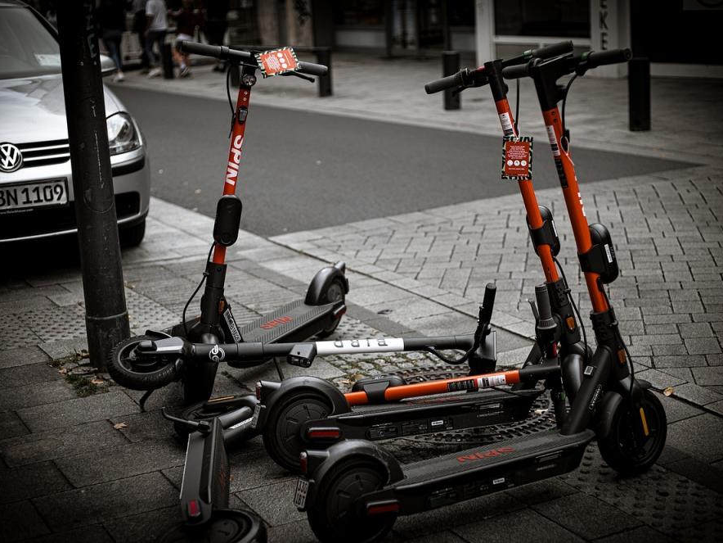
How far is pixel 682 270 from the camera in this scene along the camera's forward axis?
5.85m

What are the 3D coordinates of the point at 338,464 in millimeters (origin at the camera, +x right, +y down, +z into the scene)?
(-71, 589, 2928)

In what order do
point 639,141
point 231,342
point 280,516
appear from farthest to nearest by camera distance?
point 639,141
point 231,342
point 280,516

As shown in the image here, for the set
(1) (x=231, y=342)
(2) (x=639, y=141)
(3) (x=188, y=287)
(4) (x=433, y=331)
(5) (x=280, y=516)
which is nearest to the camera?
(5) (x=280, y=516)

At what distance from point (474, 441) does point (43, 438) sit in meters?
1.72

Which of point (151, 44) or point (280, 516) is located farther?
point (151, 44)

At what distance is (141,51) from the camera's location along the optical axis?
24222 millimetres

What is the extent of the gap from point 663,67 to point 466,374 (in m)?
13.3

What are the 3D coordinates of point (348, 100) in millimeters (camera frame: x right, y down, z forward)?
(-205, -2772, 15548)

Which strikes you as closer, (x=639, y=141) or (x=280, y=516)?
(x=280, y=516)

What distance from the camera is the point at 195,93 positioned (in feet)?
59.6

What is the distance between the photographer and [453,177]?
925cm

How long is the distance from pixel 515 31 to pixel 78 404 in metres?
15.9

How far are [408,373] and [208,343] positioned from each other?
858mm

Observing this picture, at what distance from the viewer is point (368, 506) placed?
114 inches

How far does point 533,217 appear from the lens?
350 cm

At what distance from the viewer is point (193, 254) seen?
6891mm

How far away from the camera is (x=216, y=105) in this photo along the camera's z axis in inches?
638

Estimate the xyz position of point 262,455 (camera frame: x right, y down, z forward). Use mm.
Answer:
(-380, 704, 3667)

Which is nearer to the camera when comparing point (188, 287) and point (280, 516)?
point (280, 516)

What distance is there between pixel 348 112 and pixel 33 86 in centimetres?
801

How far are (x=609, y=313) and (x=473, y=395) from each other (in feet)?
1.94

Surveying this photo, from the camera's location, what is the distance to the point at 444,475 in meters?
3.03
